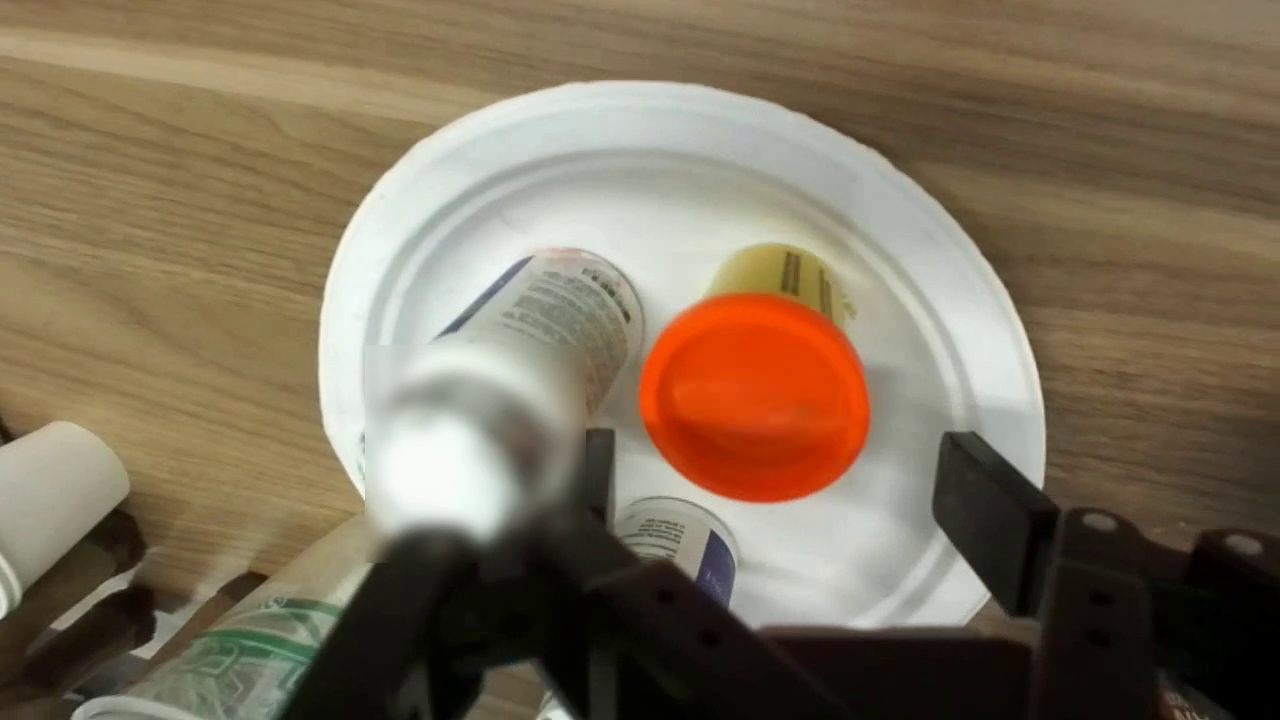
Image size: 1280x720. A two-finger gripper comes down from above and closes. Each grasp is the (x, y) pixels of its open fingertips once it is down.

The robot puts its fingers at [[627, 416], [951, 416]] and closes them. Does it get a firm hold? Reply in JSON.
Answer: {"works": false, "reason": "blocked"}

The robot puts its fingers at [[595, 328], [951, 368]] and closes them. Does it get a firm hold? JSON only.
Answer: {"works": false, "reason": "blocked"}

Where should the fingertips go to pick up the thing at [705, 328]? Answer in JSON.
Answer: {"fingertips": [[641, 272], [913, 391]]}

